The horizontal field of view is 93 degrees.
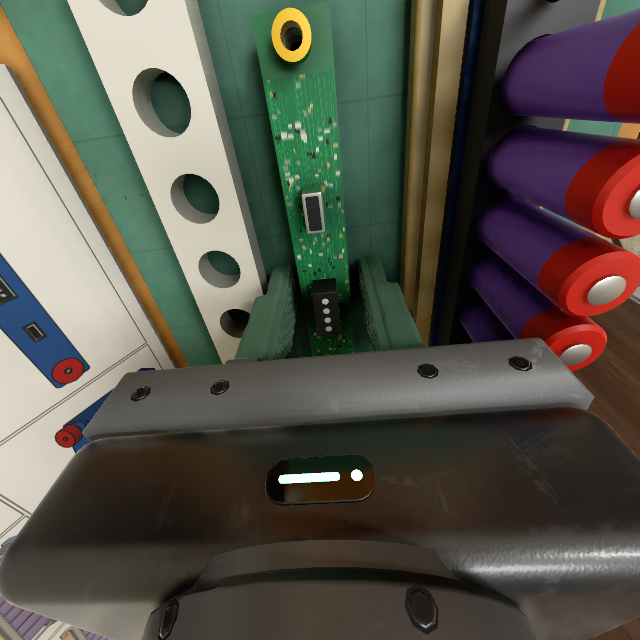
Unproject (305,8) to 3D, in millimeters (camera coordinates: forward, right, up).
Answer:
(86, -4, 90)

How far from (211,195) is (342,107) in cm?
6.8

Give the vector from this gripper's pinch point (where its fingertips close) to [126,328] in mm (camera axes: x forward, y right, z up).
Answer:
(7, -113, -27)

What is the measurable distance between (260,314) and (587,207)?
102mm

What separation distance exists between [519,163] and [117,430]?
0.125 metres

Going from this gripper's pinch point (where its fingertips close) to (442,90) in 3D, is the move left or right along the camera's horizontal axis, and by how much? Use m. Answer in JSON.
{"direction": "right", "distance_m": 0.038}

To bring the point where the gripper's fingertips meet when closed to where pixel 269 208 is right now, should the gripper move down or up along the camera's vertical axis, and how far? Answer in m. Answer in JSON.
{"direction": "up", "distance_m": 0.030}

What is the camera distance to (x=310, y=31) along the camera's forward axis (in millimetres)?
83

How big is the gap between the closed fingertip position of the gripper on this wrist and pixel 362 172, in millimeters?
54

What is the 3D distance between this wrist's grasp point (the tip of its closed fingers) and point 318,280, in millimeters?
26

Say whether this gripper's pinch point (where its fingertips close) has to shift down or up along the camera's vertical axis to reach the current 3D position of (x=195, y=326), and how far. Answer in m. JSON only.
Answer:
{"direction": "down", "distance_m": 0.027}

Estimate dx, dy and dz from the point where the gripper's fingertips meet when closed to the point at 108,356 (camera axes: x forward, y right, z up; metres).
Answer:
(0.001, -0.119, -0.043)

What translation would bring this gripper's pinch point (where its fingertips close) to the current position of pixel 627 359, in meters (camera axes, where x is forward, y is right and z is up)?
(0.614, 0.792, -0.125)

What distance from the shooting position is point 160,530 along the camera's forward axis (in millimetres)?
49

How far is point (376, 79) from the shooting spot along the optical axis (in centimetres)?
11.4

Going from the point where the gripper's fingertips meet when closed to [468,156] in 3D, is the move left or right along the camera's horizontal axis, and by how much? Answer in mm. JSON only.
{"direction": "right", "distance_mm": 50}

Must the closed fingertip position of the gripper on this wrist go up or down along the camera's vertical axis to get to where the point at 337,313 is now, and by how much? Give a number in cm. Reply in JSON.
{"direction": "down", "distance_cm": 2.0}

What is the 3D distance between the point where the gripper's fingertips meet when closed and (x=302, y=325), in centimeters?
3.6

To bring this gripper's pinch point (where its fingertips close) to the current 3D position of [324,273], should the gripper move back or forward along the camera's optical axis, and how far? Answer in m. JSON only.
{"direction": "back", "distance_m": 0.026}

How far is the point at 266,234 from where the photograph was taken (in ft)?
0.492
